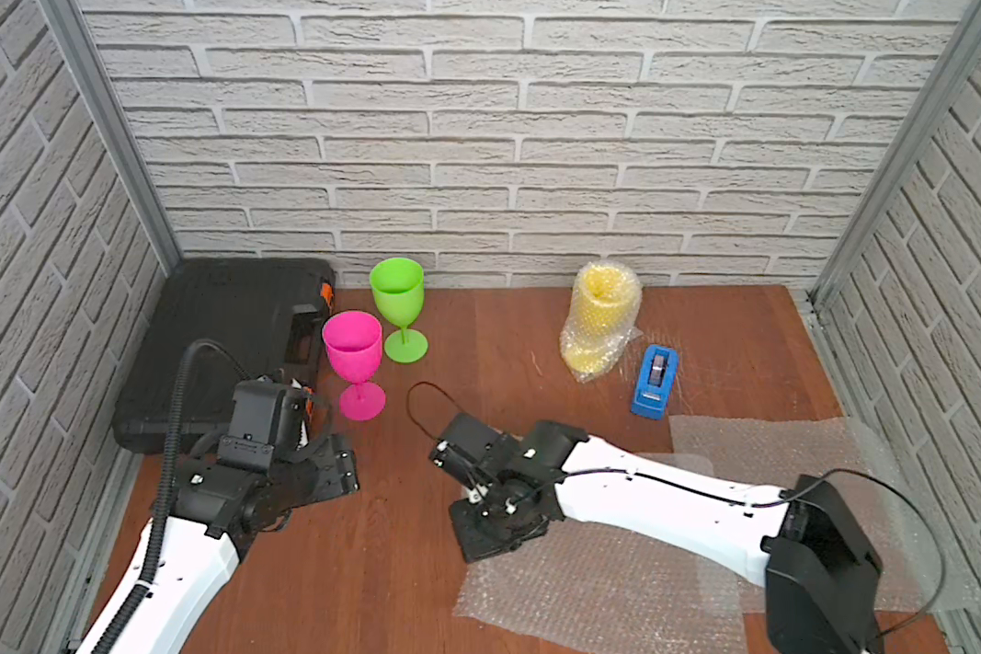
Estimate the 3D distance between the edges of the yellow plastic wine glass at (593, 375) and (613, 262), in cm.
18.8
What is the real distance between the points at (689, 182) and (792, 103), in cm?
18.2
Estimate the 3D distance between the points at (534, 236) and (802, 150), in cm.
44.3
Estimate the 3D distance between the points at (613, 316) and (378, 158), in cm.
44.7
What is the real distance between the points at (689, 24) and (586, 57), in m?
0.140
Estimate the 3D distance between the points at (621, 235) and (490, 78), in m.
0.377
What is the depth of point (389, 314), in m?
1.038
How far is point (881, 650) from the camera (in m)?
0.824
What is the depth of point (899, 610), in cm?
85.7
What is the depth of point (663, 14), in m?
0.886
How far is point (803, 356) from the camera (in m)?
1.150
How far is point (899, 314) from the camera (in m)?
1.051
